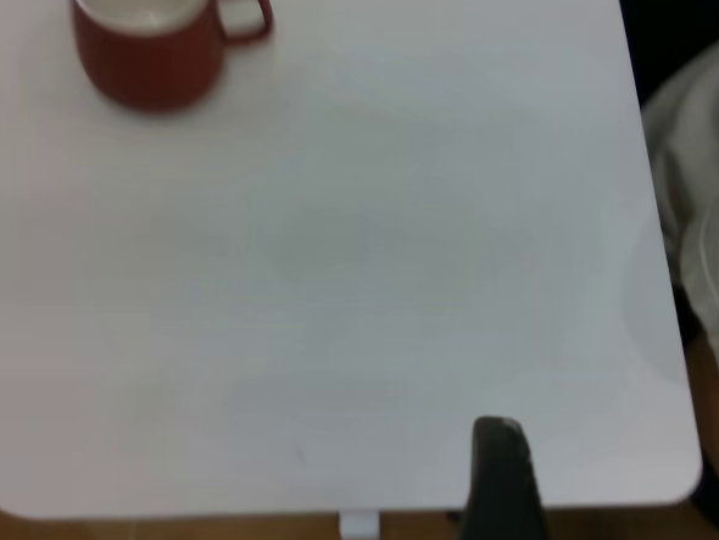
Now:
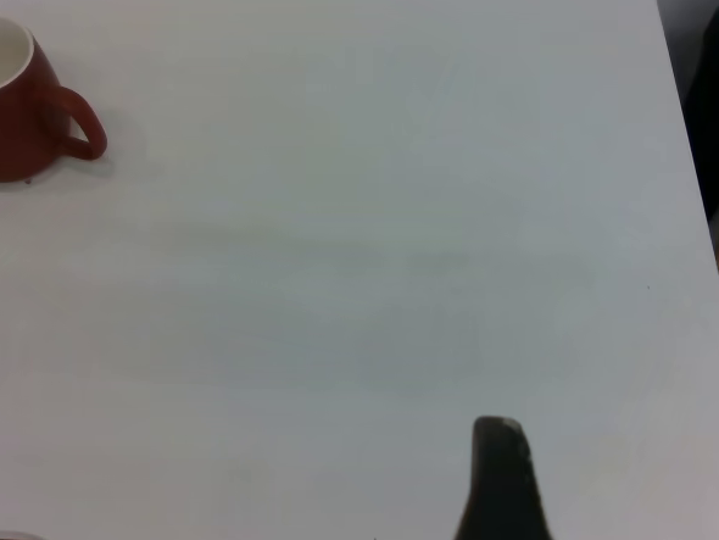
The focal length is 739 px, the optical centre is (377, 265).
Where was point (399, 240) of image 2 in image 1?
[308, 142]
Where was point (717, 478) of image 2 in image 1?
[629, 371]
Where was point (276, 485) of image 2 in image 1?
[188, 410]
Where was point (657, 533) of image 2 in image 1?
[571, 428]
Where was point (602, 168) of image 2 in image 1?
[523, 53]
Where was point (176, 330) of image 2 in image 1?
[67, 252]
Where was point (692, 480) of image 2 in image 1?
[606, 375]
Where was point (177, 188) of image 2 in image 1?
[54, 89]
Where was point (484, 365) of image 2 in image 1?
[401, 272]
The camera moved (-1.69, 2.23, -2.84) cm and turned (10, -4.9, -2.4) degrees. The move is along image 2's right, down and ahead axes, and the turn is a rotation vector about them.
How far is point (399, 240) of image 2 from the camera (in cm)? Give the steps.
Same point in image 1: (308, 142)
Lens distortion: small
Without the rotation = (308, 142) rotated by (-10, 4.9, 2.4) degrees = (374, 271)
Parallax in y = 271 - 240 = 31 px
Pixels from centre = 271 - 265 = 6 px
Depth = (focal length * move down - pixels from centre * move ahead) / parallax = (739 * 2.23 - 6 * (-2.84)) / 31 = (1647.97 - (-17.04)) / 31 = 1665.01 / 31 = 53.7 cm
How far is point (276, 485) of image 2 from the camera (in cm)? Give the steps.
Same point in image 1: (188, 410)
Lens distortion: small
Without the rotation = (188, 410) rotated by (-10, 4.9, 2.4) degrees = (238, 539)
Parallax in y = 539 - 485 = 54 px
Pixels from centre = 539 - 265 = 274 px
Depth = (focal length * move down - pixels from centre * move ahead) / parallax = (739 * 2.23 - 274 * (-2.84)) / 54 = (1647.97 - (-778.16)) / 54 = 2426.13 / 54 = 44.9 cm
